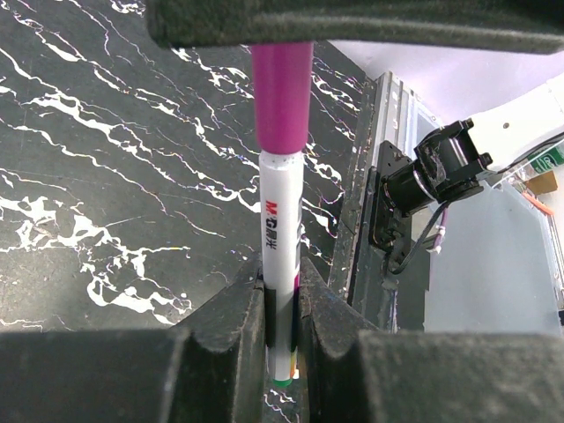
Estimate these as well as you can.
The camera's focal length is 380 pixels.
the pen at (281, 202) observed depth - 9 centimetres
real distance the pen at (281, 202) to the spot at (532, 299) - 78 centimetres
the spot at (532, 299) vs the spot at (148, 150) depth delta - 33 centimetres
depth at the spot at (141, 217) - 33 centimetres
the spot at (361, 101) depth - 63 centimetres
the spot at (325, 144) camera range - 52 centimetres
